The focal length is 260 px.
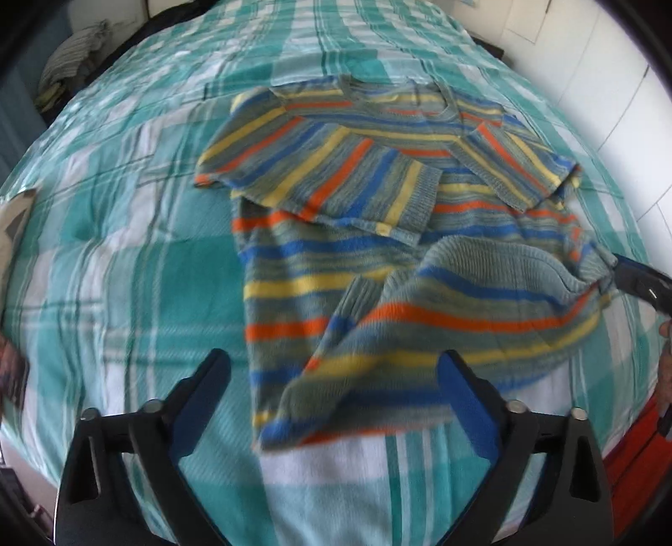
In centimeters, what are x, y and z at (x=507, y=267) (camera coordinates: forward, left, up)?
(15.1, -12.2, 0.7)

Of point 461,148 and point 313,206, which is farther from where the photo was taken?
point 461,148

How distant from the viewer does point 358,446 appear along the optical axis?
0.107m

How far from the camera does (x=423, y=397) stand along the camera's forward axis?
11.6 centimetres

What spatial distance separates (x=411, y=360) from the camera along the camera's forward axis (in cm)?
12.1

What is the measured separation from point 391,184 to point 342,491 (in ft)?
0.637

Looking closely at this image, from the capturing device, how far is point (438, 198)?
0.173 metres

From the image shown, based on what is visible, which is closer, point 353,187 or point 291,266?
point 291,266

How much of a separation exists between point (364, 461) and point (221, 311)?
0.110 meters

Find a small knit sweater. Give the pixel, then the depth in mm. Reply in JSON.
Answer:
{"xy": [378, 261], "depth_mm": 150}

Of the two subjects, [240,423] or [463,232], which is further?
[463,232]

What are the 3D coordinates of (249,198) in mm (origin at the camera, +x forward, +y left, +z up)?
(162, 56, 54)

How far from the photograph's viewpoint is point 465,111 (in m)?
0.233

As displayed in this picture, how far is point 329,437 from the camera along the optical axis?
0.109 m

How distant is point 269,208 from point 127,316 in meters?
0.121

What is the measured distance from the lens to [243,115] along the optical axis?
18.3 cm

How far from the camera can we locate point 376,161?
0.184 meters

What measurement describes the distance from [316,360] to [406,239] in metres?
0.091
